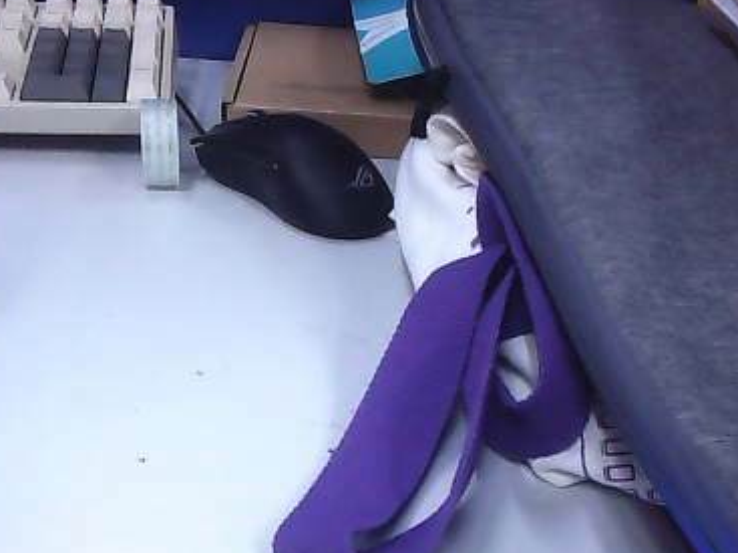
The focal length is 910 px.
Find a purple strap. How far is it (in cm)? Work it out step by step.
Location: (485, 296)
Opposite edges: (378, 368), (530, 456)
Apparent span = √((530 − 378)² + (456 − 368)²) = 176 px
Physical span ≈ 6.3 cm
Depth = focal length × physical span / apparent span = 910 × 6.3 / 176 = 32.6 cm
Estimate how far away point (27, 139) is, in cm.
54.6
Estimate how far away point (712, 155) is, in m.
0.35
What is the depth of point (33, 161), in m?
0.52
